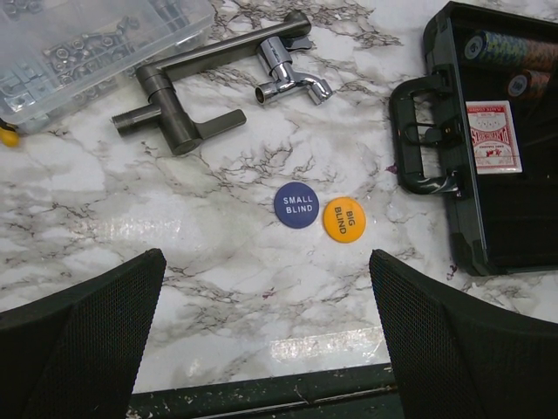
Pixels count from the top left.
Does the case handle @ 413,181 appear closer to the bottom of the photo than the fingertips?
no
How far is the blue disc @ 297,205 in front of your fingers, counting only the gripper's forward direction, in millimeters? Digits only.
149
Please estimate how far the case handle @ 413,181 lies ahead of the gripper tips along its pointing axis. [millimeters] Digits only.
187
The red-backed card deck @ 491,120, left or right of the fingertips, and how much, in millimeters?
right: 263
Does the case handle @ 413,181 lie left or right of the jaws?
right
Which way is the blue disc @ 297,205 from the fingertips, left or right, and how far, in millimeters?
right: 23
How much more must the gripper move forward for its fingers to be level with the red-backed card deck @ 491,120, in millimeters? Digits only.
271
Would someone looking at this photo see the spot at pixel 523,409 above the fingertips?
no
